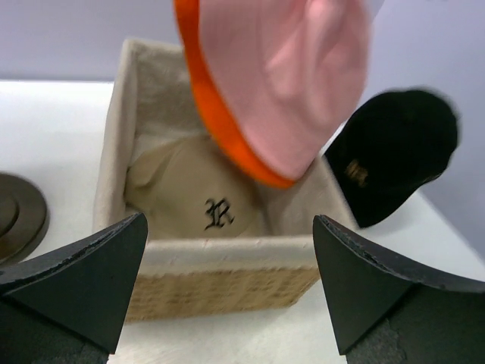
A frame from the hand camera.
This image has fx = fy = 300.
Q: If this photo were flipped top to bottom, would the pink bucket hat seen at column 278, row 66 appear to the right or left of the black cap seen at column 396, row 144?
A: left
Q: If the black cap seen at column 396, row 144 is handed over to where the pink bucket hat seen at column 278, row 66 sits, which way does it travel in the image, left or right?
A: left
